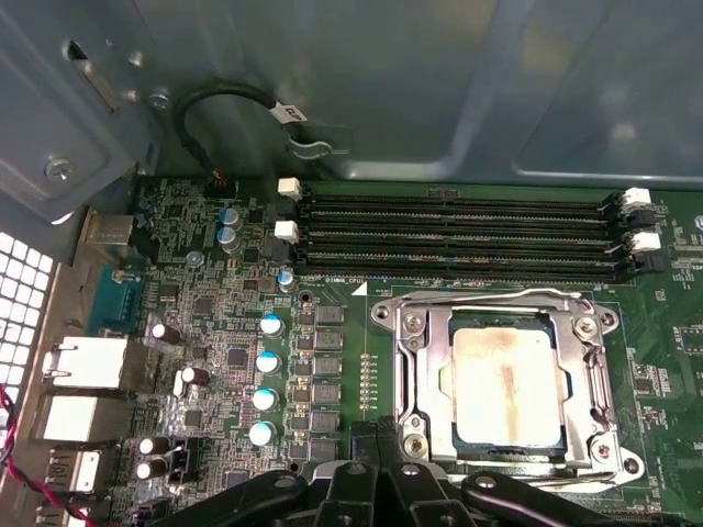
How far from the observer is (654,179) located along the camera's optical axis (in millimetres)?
196

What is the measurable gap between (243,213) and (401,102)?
8.5 centimetres

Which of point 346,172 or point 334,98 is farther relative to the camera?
point 346,172

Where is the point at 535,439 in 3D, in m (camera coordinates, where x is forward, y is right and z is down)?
(0.158, 0.068, 0.063)

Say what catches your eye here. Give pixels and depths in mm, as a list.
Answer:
- cpu cover (423,379): 167 mm

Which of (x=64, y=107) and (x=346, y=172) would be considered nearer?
(x=64, y=107)

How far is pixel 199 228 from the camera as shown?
19.5 cm

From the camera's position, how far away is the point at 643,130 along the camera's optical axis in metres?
0.165

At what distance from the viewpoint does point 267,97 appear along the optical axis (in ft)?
0.512

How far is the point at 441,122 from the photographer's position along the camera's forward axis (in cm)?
16.9

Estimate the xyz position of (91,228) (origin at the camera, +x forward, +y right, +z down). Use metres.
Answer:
(0.166, -0.099, -0.015)

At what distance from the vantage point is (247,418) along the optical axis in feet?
0.550

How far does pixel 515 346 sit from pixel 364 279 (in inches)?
2.61

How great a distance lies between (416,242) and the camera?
0.191 m

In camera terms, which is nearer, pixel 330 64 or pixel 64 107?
pixel 64 107

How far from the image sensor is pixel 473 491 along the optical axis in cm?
10.0

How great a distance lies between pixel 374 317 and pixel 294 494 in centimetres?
9.0

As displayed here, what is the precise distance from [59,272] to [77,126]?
0.181 feet
